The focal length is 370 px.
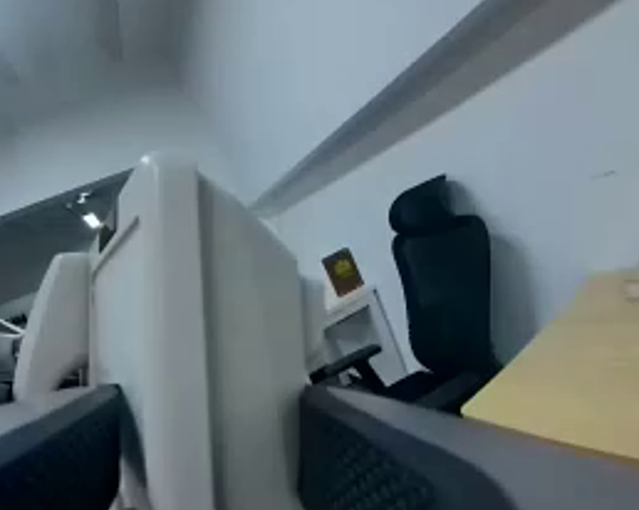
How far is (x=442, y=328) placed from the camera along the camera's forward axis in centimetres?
146.0

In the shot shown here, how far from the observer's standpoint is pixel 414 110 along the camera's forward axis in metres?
1.38

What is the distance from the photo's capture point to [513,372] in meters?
0.88

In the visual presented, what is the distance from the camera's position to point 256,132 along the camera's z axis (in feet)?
7.31

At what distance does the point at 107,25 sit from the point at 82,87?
0.61 m

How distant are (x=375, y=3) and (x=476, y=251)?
0.85m

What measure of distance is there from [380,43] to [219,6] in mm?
1330

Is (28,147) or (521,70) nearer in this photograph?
(521,70)

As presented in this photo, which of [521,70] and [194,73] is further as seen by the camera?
[194,73]

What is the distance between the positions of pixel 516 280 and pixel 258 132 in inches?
63.60

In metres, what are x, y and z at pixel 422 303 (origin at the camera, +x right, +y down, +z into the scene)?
(0.416, 0.195, 1.559)

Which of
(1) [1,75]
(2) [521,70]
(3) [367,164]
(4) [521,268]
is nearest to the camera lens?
(2) [521,70]

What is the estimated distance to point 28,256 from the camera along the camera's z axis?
558.2cm

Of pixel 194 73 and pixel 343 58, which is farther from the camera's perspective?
pixel 194 73

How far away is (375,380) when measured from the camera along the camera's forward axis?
1.67 m

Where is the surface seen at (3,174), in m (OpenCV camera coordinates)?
(-2.497, -0.612, 2.254)

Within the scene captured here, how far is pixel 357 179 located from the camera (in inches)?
74.26

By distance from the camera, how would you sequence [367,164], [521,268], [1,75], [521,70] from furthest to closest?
[1,75] → [367,164] → [521,268] → [521,70]

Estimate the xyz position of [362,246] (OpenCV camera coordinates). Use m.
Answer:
(0.240, -0.046, 2.116)

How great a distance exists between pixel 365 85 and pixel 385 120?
0.27 meters

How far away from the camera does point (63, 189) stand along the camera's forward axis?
2.48 meters

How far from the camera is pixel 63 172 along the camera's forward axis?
2.49m

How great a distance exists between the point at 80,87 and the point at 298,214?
2.23 m
